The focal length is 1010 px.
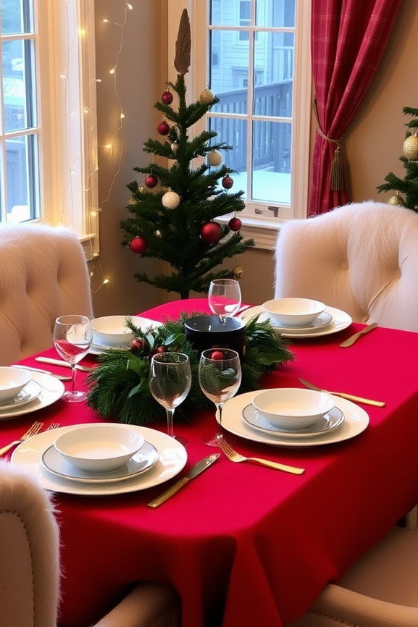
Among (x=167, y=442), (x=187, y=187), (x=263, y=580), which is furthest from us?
(x=187, y=187)

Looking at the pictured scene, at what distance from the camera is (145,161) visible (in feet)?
14.6

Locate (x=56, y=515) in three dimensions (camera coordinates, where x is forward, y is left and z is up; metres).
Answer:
(1.71, 0.26, -0.34)

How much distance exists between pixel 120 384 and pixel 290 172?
8.10ft

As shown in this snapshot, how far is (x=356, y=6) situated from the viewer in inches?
151

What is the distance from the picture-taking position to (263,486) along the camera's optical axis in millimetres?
1775

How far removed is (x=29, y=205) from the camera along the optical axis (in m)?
4.00

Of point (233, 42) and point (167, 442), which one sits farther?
point (233, 42)

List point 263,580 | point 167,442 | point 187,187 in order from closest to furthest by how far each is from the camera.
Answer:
point 263,580
point 167,442
point 187,187

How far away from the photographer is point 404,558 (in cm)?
215

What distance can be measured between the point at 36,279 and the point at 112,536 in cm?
128

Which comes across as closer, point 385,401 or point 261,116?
point 385,401

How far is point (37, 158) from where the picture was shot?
13.0 feet

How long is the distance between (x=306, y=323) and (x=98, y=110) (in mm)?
1861

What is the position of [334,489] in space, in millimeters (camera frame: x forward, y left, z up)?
(1861, -227, -319)

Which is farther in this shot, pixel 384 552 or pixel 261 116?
pixel 261 116

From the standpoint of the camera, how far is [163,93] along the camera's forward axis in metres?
4.23

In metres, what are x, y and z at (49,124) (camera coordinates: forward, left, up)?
(3.98, 0.64, 0.75)

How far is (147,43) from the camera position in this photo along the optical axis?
432 centimetres

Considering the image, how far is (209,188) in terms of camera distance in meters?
3.87

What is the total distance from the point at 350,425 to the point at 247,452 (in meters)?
0.23

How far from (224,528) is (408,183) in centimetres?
219

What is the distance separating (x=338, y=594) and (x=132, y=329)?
728 millimetres
